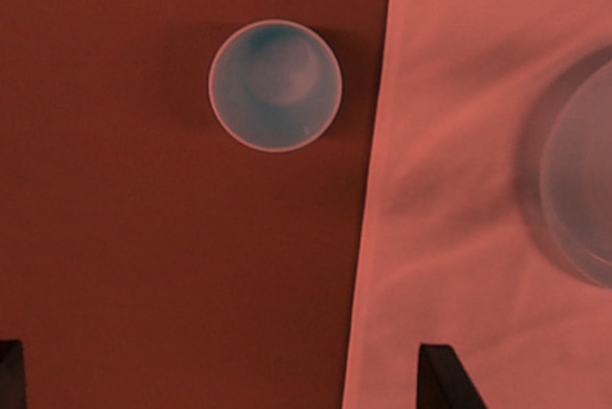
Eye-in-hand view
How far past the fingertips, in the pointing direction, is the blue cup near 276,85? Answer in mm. Something like 297 mm.
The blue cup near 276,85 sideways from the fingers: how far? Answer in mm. Roughly 20 mm right.
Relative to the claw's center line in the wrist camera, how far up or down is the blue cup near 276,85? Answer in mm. The blue cup near 276,85 is 65 mm up.
